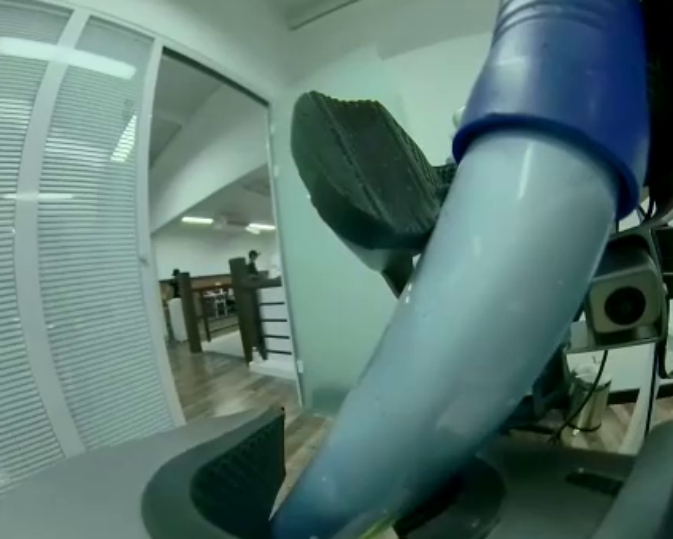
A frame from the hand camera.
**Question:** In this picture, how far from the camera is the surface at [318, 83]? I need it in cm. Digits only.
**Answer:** 145

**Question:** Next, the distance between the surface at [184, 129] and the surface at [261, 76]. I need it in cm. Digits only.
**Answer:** 236

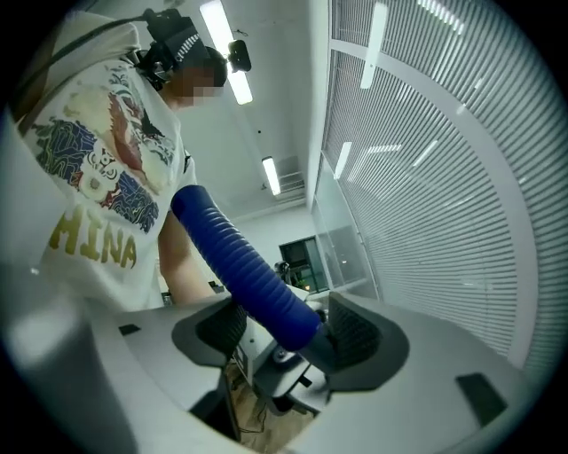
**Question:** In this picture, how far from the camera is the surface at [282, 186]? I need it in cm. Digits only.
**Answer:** 387

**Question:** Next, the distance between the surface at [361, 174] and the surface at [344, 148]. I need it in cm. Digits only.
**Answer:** 34

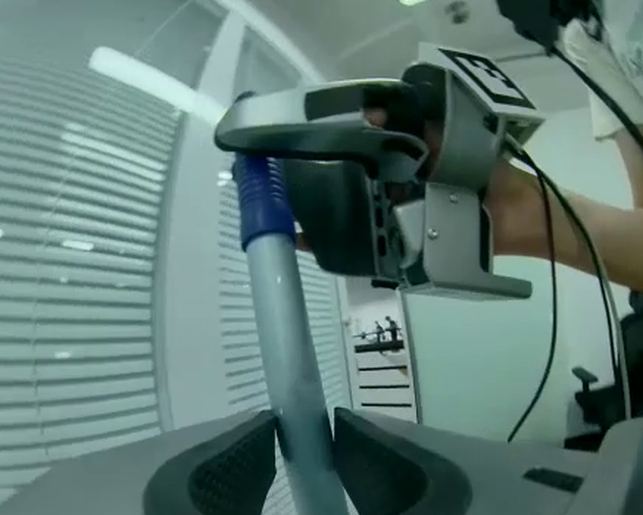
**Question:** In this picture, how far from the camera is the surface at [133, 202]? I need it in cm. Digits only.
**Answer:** 27

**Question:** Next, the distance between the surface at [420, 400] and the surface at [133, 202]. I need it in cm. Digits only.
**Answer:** 169

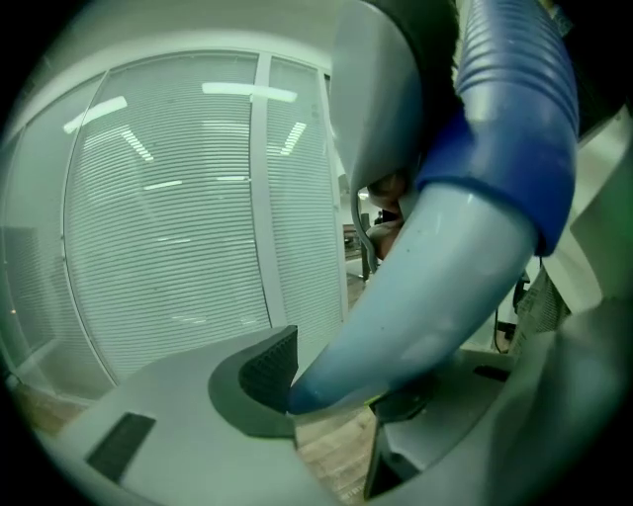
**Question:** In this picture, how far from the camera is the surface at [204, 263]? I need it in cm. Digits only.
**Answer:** 61

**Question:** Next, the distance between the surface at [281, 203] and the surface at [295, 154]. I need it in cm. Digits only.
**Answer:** 31

